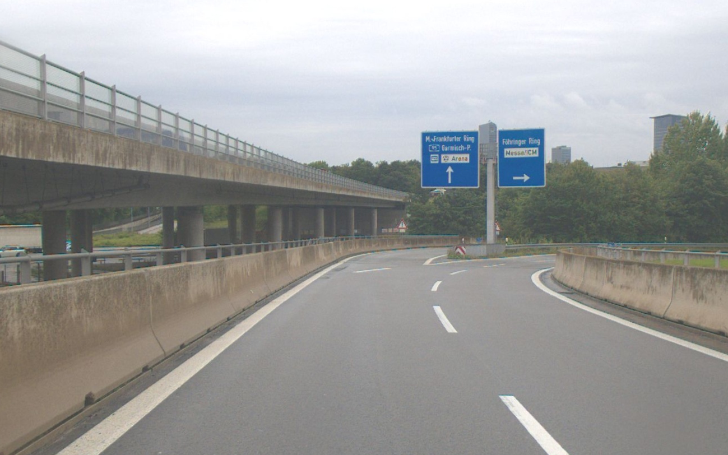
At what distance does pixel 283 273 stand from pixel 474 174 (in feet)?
152

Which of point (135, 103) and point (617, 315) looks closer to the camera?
point (617, 315)

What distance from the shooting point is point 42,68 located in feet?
53.9

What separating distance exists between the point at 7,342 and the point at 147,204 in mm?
32043

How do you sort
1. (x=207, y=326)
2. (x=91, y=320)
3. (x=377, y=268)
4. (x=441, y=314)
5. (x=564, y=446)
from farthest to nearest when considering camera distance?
(x=377, y=268) > (x=441, y=314) > (x=207, y=326) > (x=91, y=320) > (x=564, y=446)

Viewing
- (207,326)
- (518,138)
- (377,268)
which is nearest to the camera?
(207,326)

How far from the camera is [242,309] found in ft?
55.9

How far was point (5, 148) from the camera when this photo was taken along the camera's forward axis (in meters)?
14.1

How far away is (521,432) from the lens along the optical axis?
710 centimetres

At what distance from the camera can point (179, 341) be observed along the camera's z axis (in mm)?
11416

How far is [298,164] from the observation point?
6247 cm

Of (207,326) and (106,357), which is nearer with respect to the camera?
(106,357)

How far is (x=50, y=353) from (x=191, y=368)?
3473 millimetres

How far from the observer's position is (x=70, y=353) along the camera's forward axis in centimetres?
751

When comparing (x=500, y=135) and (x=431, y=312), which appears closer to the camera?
(x=431, y=312)

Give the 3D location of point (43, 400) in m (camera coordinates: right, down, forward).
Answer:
(-2.33, 1.20, 6.60)

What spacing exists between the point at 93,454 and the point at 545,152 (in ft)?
215

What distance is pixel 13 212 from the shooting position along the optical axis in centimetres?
2028

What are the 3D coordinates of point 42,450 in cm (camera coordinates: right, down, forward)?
(-224, 148, 633)

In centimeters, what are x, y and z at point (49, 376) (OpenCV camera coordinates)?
(-245, 111, 707)

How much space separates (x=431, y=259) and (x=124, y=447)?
170 ft

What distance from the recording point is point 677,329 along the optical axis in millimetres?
16270

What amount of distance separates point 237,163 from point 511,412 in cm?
3258
